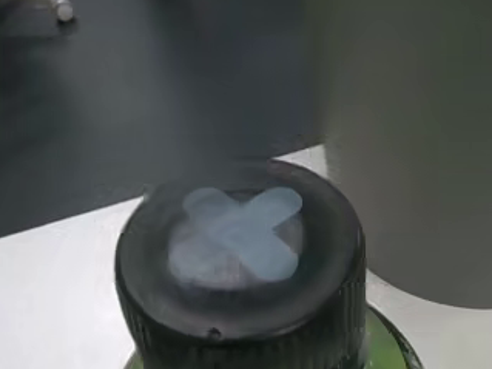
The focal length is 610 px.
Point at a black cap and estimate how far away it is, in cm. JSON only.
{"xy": [235, 303], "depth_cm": 6.6}
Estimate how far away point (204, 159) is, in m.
1.499
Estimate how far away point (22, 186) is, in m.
1.444
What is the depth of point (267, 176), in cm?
8.0
